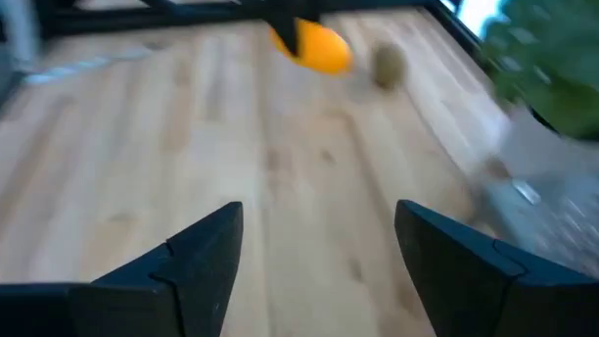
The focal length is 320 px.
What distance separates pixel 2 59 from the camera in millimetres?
539

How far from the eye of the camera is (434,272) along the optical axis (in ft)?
0.277

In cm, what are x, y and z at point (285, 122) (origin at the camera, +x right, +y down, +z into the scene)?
(-1.9, -6.1, 42.7)

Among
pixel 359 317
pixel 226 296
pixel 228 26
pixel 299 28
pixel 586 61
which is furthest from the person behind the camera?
pixel 228 26

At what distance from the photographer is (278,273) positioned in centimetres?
29.6

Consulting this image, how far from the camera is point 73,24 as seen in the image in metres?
0.585

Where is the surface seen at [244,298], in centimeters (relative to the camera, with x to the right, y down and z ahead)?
(-4.9, 11.4, 28.2)

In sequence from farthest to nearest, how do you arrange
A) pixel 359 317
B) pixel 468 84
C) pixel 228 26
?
pixel 228 26 → pixel 468 84 → pixel 359 317

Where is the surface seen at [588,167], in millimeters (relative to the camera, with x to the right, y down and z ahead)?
(269, -1, 296)

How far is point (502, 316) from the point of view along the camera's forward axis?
6.2 cm

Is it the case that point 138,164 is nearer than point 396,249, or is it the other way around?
point 396,249

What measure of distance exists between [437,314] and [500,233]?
0.120 metres

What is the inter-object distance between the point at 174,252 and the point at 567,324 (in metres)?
0.072

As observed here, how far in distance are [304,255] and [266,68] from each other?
1.066 feet

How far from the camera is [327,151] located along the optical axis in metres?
0.394

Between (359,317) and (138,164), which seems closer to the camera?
(359,317)

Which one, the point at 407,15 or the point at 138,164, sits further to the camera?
the point at 407,15

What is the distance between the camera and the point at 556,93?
0.220 m

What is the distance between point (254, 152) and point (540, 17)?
0.298 m

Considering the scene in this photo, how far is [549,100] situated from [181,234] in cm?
26.1

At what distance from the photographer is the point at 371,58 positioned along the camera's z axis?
0.528 metres

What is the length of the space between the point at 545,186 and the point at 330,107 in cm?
29.5

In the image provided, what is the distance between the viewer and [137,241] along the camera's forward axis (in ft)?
1.044
